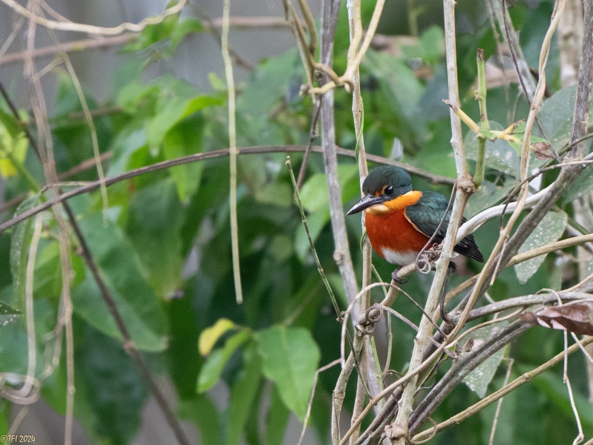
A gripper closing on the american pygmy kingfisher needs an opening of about 0.054 metres.
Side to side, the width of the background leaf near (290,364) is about 0.040 metres.
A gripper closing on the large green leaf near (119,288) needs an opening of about 0.058 metres.
